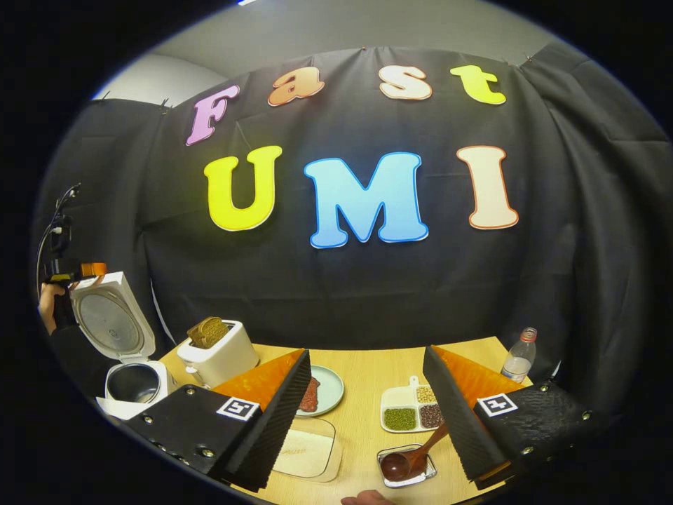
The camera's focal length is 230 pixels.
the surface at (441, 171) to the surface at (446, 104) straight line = 30.7 cm
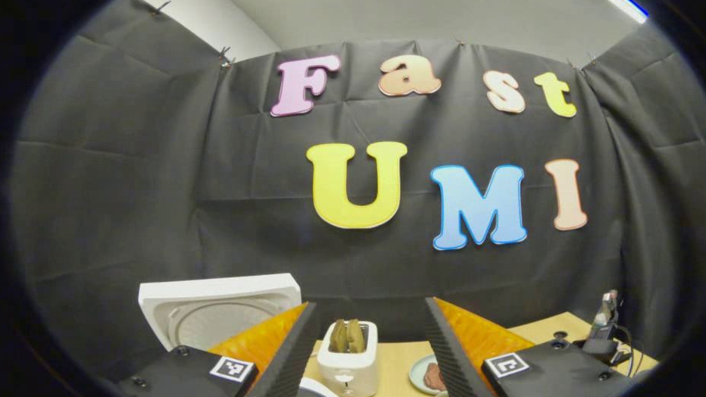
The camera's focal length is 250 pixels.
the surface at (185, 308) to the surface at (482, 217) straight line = 88.5 cm
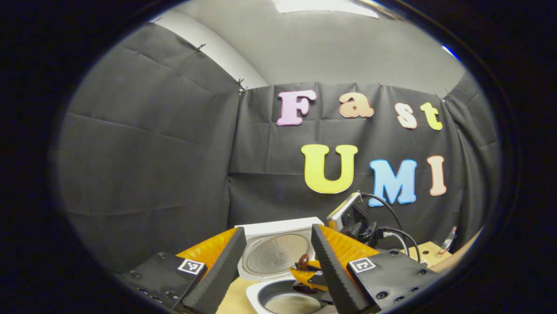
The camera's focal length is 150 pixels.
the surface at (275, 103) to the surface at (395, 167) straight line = 106.5 cm
